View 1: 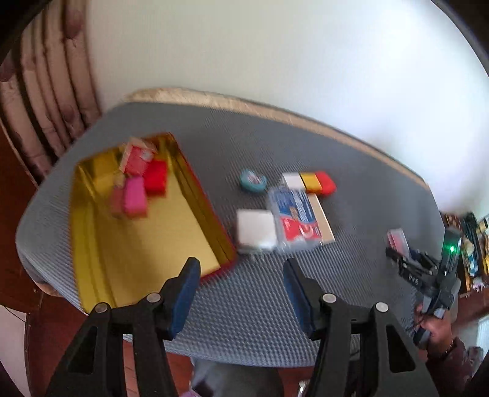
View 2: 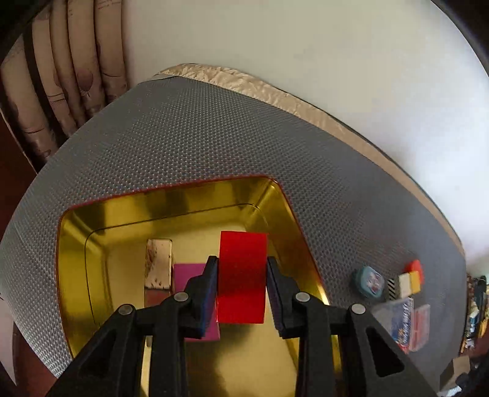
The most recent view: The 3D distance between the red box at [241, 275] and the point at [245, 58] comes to 46.9 cm.
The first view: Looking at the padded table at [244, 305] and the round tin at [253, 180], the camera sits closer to the padded table.
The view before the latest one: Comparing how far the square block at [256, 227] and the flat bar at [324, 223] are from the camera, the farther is the flat bar.
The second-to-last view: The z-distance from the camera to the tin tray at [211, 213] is 21.3 cm.
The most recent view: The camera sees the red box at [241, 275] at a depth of 10.8 cm.
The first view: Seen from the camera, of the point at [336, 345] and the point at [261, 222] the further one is the point at [261, 222].
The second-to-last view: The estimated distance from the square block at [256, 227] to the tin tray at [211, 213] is 5.6 cm.
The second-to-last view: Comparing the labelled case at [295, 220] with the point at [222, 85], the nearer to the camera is the labelled case at [295, 220].
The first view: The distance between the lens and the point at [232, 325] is 18.3 cm.
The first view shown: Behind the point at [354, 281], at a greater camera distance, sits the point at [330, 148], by 17.5 cm.
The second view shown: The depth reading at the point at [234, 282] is 10.6 cm.
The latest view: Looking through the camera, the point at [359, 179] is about 29.8 cm away.
